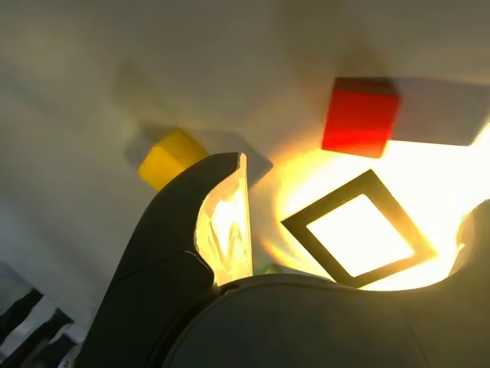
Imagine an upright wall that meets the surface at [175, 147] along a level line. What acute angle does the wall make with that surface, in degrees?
4 deg.
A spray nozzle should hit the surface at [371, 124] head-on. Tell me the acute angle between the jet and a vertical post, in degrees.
25 deg.
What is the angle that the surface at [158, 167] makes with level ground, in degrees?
2 deg.
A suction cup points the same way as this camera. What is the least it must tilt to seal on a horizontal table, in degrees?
34 deg.
